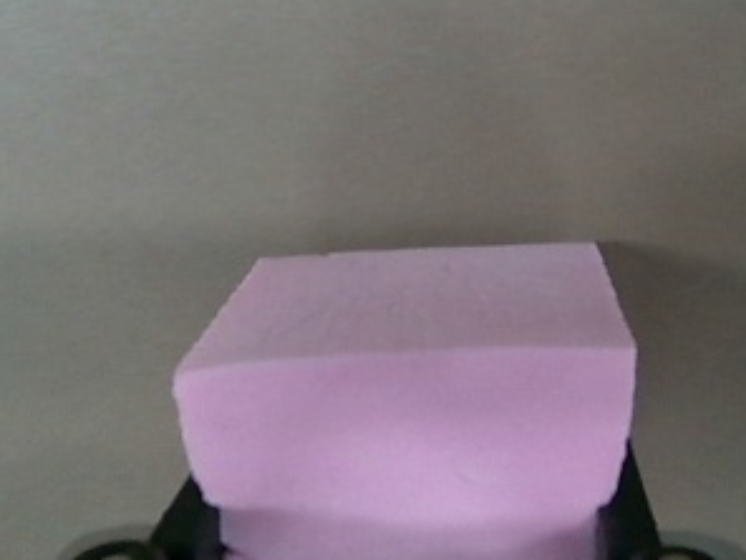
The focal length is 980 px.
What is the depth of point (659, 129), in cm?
18.4
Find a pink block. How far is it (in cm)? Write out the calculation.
Position in the image: (409, 414)
Endpoints: (205, 493), (611, 493)
Size in the image = 611 - 205 = 406 px
Actual size ~ 5.6 cm
Depth = focal length * actual size / size in the image = 980 * 5.6 / 406 = 13.5 cm
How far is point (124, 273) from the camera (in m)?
0.196
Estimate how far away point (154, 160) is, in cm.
19.4
